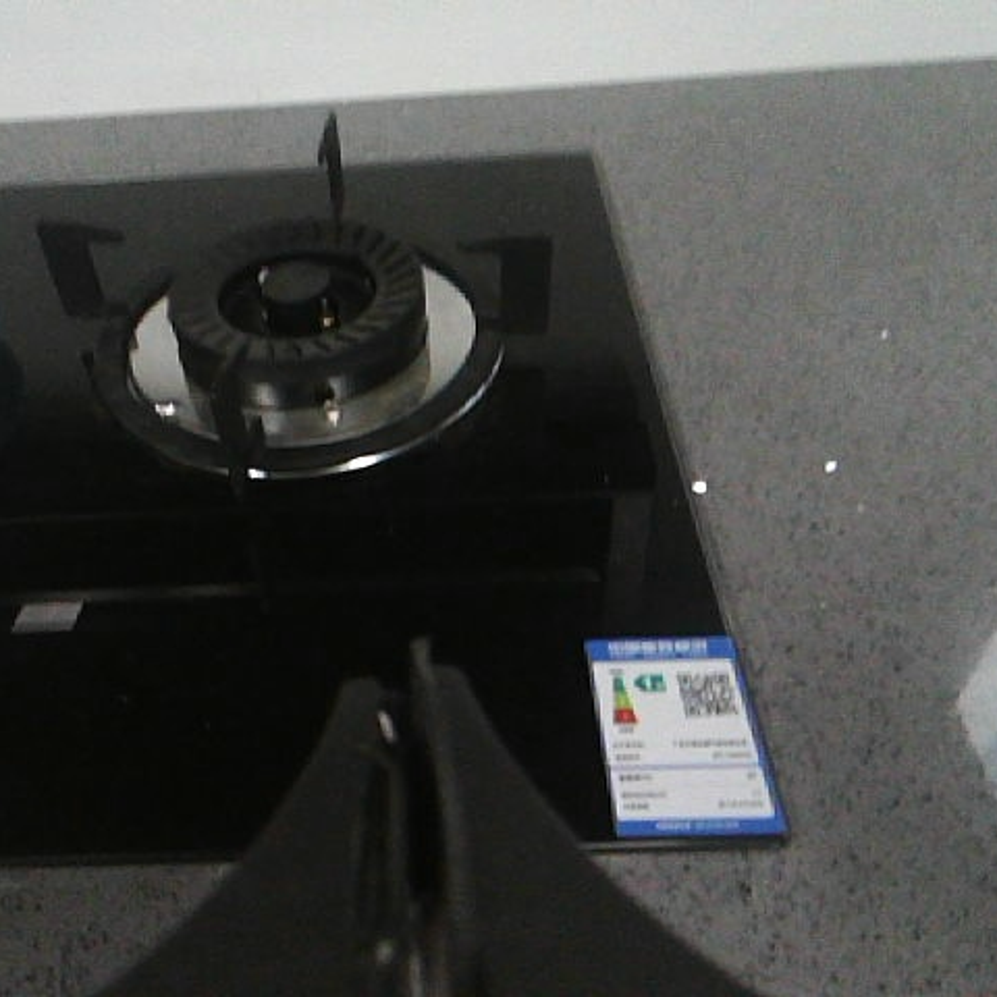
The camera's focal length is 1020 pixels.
Operator: need width of the blue label
Robot: 1.8 inches
